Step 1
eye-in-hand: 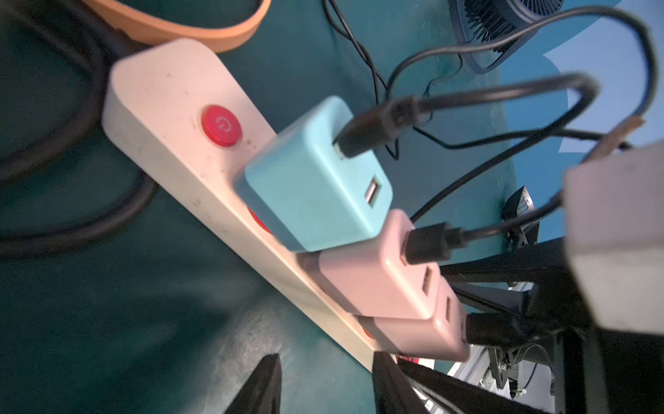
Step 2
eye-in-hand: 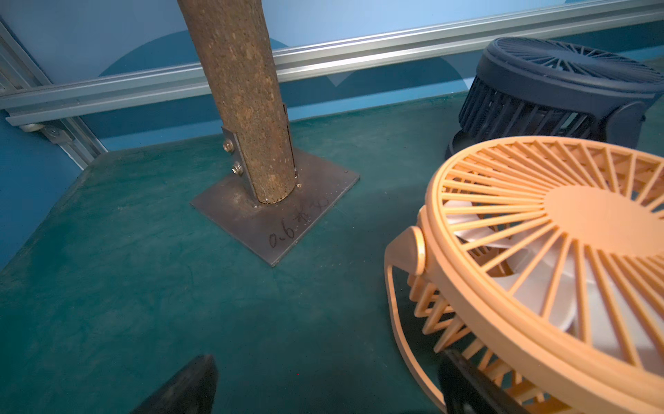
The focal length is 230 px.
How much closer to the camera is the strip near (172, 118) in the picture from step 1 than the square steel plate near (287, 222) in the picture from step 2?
0.151 metres
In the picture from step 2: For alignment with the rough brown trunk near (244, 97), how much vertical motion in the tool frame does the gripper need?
0.087 metres up
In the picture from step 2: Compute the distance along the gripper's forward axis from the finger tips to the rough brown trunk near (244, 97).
Roughly 0.133 metres
